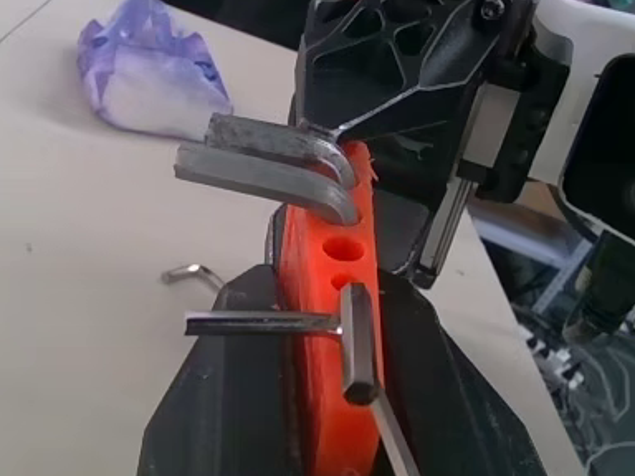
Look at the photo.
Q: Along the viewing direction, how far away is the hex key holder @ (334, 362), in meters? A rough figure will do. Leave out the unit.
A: 0.07
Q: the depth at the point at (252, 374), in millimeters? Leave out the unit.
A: 67
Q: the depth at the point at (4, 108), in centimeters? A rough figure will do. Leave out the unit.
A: 38
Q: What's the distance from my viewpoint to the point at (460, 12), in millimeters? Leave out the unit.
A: 129
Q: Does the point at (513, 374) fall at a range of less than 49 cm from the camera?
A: yes
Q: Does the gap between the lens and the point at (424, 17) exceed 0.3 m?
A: no
